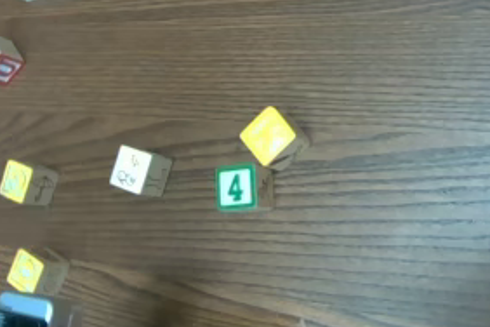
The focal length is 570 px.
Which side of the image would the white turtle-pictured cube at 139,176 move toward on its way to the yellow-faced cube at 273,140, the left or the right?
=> right
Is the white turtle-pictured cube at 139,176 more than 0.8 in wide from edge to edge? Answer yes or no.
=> Yes
